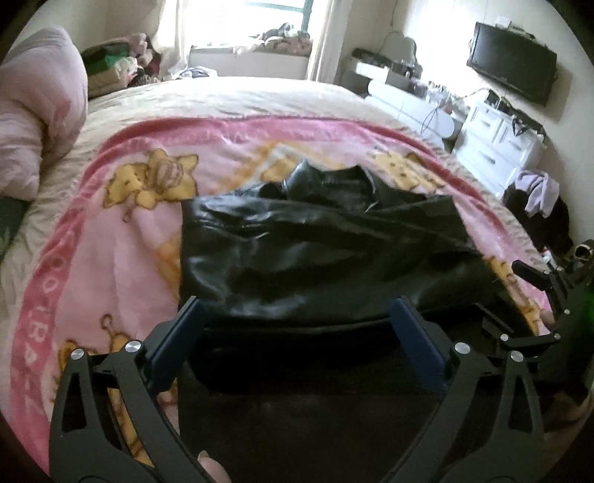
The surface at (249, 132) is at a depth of 0.522 m.
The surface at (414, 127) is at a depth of 1.511 m.
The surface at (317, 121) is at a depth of 0.642 m.
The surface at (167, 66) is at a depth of 1.523 m.
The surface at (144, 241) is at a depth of 0.251 m.
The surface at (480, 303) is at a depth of 0.222 m.
